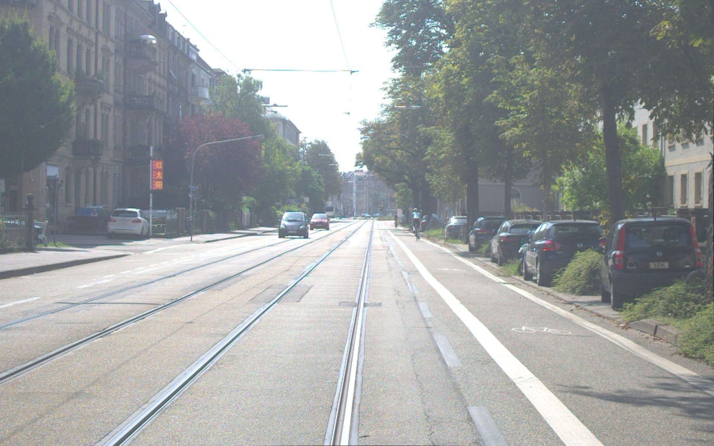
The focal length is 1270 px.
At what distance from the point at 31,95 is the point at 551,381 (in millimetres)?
40942

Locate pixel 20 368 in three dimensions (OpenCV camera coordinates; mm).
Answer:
(-3199, 1430, 12195)

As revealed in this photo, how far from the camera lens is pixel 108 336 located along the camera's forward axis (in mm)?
15364

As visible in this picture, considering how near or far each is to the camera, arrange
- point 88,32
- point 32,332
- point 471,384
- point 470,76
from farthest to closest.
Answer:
point 88,32, point 470,76, point 32,332, point 471,384

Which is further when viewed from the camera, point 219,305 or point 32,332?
point 219,305

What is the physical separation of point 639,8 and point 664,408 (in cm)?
1438

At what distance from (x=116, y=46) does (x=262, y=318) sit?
6413cm

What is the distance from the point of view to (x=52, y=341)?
48.3 feet

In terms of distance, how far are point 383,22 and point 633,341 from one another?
4357cm

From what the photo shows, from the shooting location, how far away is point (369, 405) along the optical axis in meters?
10.3

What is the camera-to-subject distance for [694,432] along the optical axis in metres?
9.40

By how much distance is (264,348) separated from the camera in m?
14.2

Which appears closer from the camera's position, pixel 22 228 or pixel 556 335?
pixel 556 335

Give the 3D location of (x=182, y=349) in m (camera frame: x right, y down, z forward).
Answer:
(-1.87, 1.41, 13.87)

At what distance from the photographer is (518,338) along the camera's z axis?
16.1m

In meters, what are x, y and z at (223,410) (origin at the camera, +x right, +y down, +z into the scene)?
(-1.03, 1.51, 10.03)

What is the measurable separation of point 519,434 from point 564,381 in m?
3.00

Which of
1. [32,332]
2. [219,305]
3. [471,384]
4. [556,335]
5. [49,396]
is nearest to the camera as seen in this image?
[49,396]

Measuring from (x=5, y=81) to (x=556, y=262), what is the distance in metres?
28.4

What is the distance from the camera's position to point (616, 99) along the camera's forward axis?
86.1 feet

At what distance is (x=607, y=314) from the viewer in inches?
827

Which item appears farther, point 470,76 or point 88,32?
point 88,32

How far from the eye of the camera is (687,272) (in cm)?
2090
